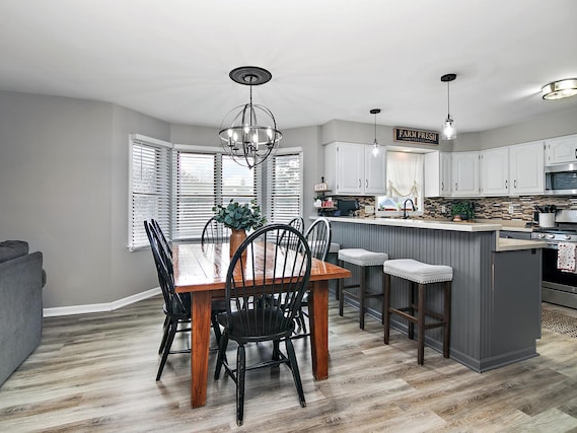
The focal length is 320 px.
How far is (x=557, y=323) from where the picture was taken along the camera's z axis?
3484mm

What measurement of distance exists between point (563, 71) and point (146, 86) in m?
4.14

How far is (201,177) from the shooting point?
501 cm

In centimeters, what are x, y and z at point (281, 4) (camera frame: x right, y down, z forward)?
(-5, -135, 207)

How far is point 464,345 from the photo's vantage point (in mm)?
2545

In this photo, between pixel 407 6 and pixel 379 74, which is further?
pixel 379 74

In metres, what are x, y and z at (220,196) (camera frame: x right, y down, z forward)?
(-1.08, -0.32, 5.11)

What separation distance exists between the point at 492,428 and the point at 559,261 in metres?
3.17

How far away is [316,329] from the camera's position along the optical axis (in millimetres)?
2253

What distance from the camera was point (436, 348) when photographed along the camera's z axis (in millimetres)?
2776

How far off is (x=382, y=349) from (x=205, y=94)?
3.20 meters

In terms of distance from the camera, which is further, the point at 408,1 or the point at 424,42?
the point at 424,42

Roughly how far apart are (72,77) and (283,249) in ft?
8.86

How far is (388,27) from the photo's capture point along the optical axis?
2361mm

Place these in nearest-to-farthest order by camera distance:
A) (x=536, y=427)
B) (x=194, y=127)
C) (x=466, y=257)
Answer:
1. (x=536, y=427)
2. (x=466, y=257)
3. (x=194, y=127)

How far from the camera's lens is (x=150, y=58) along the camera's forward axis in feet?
9.02

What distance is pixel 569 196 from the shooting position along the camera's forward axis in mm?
4630

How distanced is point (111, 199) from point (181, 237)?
1.23m

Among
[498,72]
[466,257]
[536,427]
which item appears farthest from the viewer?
[498,72]

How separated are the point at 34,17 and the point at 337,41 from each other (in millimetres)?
2140

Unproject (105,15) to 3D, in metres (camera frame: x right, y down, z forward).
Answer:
(-1.23, -1.35, 2.13)

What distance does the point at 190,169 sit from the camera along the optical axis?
4.95m

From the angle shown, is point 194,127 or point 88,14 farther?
point 194,127
